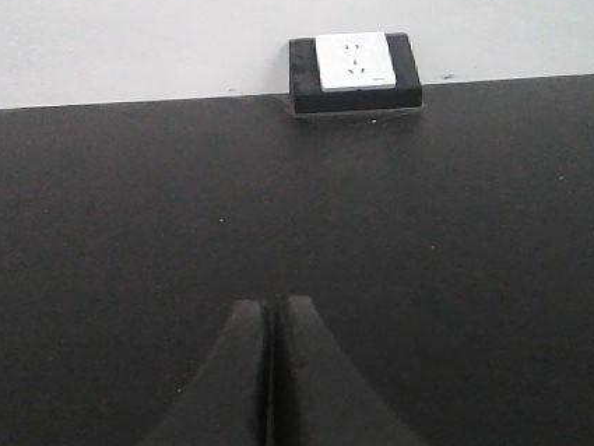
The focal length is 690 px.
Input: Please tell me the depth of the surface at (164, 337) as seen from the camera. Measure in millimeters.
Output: I'd say 401 millimeters.
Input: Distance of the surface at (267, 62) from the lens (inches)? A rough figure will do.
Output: Close to 33 inches.
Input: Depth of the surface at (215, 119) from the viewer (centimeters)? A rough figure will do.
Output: About 76 centimeters.
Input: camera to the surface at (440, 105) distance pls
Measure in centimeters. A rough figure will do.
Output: Roughly 79 centimeters from the viewpoint.
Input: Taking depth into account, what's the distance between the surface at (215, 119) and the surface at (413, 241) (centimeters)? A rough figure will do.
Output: About 34 centimeters.
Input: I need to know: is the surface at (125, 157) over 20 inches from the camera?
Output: Yep
